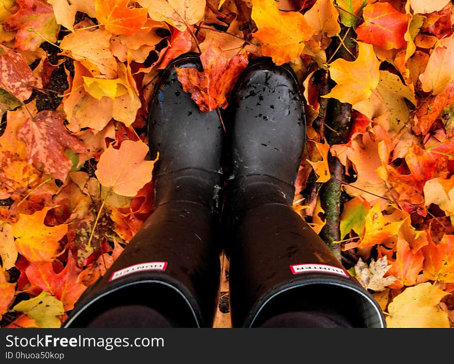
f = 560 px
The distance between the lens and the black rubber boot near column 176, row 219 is 69cm.
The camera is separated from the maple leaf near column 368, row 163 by 83cm.
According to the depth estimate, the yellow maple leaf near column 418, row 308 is 82cm from the camera.
